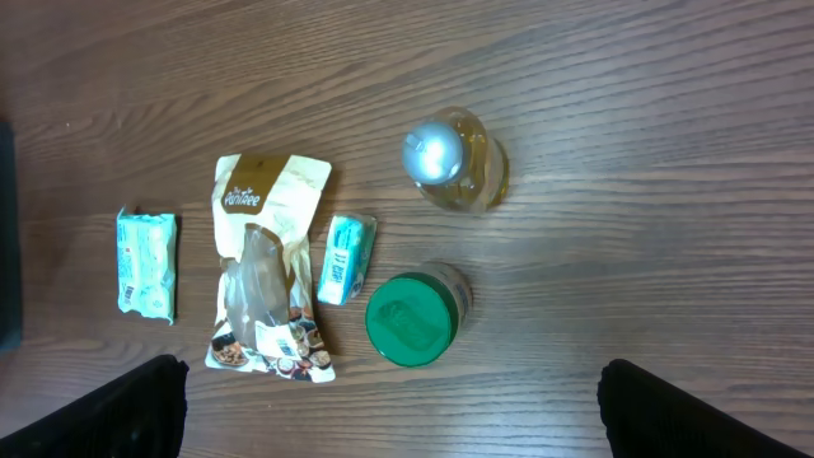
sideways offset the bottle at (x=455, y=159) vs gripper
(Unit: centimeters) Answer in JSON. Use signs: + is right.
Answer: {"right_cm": 2.5}
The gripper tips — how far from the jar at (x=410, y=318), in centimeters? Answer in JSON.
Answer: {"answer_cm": 20.2}
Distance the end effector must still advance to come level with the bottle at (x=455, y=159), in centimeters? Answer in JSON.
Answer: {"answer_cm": 12.3}
